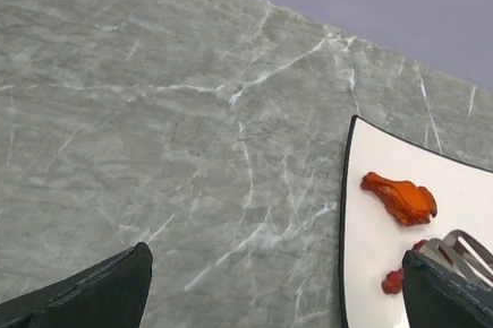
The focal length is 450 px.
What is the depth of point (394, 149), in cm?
42.8
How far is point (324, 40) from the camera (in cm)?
49.1
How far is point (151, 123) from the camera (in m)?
0.35
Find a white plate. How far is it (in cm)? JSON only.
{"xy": [481, 201], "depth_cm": 44.3}
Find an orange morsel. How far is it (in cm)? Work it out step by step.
Location: (408, 201)
Opposite edges: (382, 177), (430, 221)
Size in pixels = √((430 − 382)² + (221 − 177)²) = 65 px
Physical size ≈ 5.7 cm
Depth = focal length × physical size ÷ size in pixels = 450 × 5.7 ÷ 65 = 39.5 cm
